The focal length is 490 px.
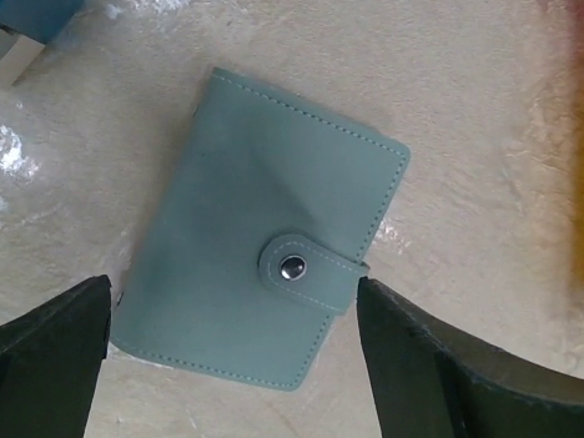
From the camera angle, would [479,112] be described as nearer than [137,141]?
No

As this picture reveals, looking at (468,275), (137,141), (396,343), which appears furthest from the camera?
(468,275)

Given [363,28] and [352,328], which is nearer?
[363,28]

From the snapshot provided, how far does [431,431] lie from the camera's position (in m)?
0.090

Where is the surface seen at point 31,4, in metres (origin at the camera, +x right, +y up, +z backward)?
(-0.060, 0.049, -0.106)

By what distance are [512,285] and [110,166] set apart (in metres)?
0.175

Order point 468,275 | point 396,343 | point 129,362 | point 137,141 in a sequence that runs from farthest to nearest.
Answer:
point 468,275
point 129,362
point 137,141
point 396,343

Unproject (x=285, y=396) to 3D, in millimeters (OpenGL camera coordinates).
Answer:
(-3, -77, -212)

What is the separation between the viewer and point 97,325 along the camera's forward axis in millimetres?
132

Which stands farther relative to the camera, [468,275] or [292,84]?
[468,275]

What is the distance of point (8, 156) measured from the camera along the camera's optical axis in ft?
0.511

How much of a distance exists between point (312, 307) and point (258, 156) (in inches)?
2.38

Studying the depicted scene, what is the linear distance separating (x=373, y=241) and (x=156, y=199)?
0.087m

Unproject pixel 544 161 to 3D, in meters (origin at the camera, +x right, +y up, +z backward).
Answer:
(0.103, 0.024, -0.204)

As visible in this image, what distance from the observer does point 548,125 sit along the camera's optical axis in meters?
0.199

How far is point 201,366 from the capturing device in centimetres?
17.6

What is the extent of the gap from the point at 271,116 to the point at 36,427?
0.343 feet

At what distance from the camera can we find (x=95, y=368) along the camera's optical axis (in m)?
0.131

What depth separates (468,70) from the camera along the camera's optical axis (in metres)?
0.184

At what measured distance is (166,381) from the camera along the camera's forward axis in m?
0.197

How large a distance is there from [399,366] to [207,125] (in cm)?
9.1

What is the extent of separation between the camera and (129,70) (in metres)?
0.157

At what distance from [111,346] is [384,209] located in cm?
11.7
